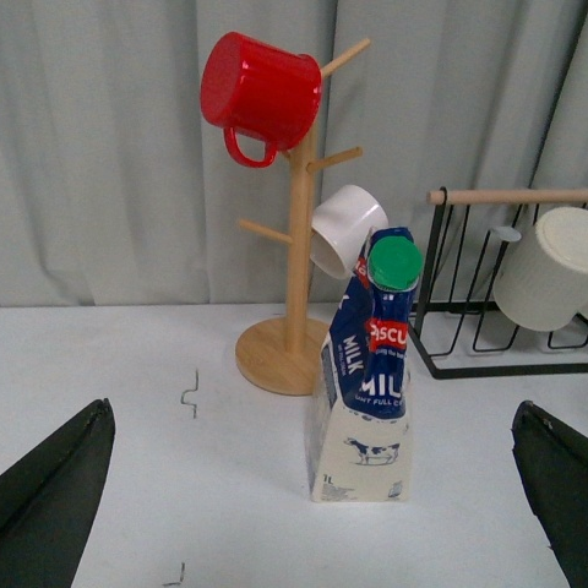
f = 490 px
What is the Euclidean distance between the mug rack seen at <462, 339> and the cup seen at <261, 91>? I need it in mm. 369 millimetres
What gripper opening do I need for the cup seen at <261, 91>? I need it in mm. 89 millimetres
